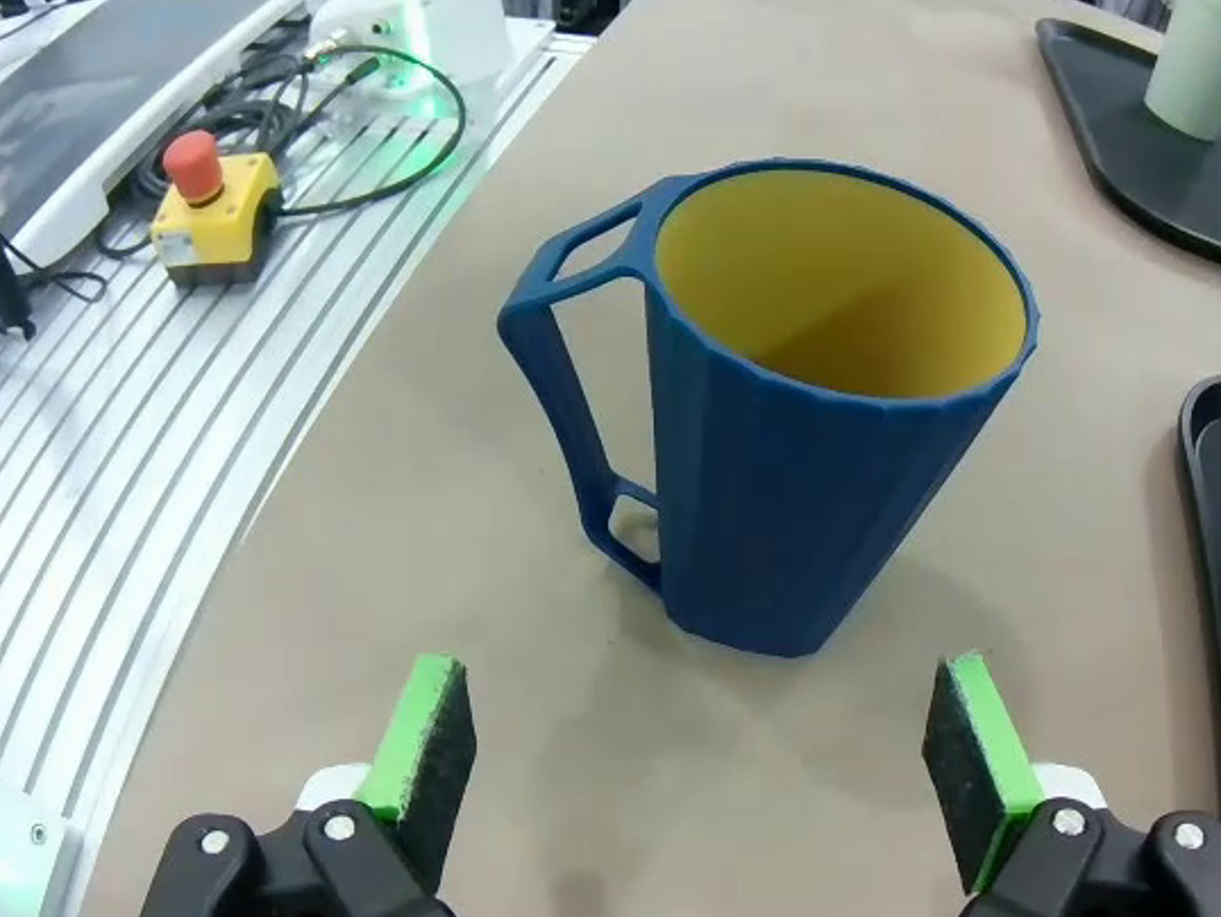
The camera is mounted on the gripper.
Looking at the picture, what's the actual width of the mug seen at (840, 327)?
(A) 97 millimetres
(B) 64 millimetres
A

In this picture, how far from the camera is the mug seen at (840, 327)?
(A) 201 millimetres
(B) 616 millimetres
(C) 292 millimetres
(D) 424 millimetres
A

